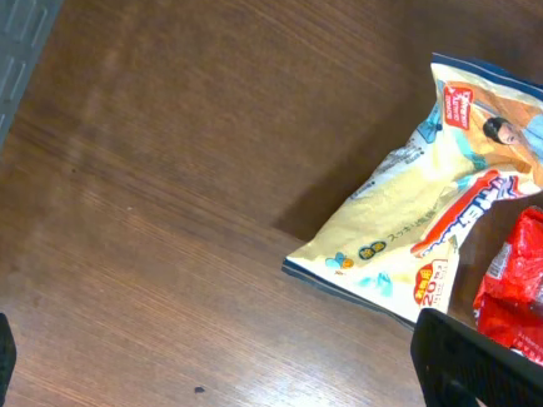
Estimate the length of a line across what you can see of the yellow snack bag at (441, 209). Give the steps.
Actual size: about 17.7 cm
Endpoints: (371, 306), (533, 84)
Apparent size = sqrt((533 - 371)^2 + (306 - 84)^2) = 275 px
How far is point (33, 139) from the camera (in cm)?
31.0
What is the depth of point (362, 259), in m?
0.28
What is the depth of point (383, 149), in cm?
31.7
